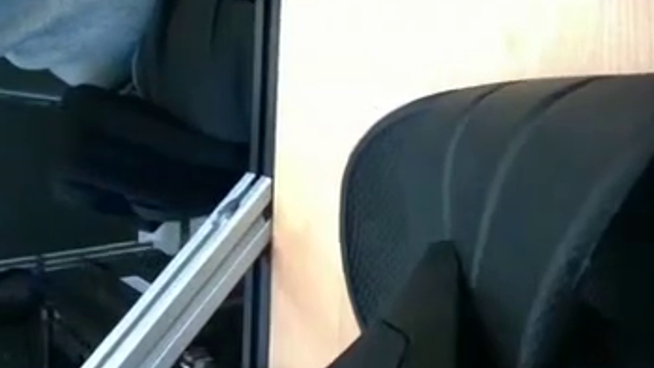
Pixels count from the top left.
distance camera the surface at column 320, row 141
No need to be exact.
approximately 24 cm
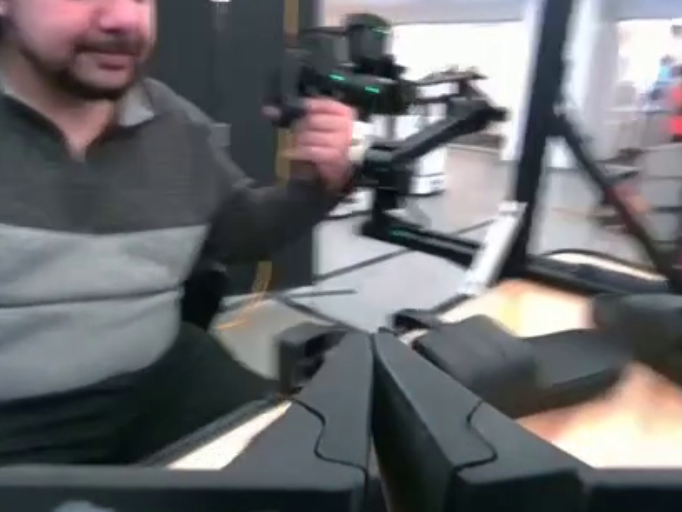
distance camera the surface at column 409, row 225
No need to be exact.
approximately 89 cm
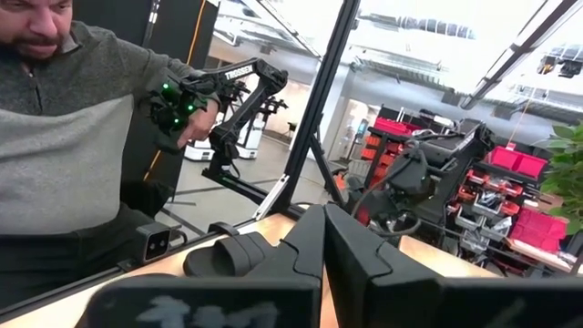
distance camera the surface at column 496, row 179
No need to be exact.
approximately 184 cm
